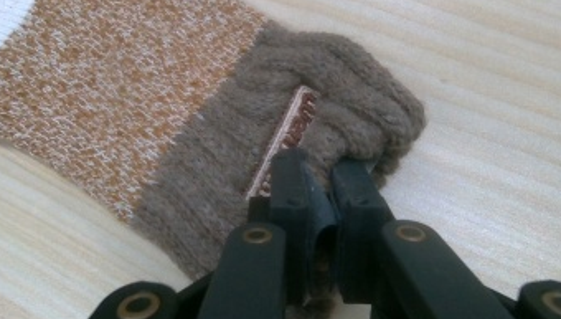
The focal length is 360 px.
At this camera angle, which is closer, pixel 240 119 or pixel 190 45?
pixel 240 119

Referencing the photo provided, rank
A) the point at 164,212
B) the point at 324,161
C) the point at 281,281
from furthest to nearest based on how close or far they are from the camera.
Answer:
the point at 164,212
the point at 324,161
the point at 281,281

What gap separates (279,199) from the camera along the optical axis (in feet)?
0.26

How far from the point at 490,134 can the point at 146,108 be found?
132 mm

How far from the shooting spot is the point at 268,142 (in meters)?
0.11

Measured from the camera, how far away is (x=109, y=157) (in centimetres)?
13.8

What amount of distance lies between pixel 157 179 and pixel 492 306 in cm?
11.3

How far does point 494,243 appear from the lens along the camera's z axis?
0.12m

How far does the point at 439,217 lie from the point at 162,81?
118 millimetres

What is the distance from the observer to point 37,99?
146mm

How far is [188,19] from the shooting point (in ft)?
0.50

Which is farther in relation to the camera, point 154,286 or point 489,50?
point 489,50

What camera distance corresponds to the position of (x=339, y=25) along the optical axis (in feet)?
0.48

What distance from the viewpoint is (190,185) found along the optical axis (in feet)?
0.39

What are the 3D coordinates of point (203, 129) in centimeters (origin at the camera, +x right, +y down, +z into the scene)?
(-2.6, -1.0, 12.1)

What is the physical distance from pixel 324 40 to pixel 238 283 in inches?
3.27

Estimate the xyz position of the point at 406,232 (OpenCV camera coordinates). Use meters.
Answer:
(0.024, 0.014, 0.070)

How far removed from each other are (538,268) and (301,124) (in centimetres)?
9.4

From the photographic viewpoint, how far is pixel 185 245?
0.356 feet

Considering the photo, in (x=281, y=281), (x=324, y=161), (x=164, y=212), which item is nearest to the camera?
(x=281, y=281)

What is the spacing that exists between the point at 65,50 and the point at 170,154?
0.07 metres

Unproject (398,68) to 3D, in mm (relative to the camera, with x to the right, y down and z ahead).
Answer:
(47, -36, 141)
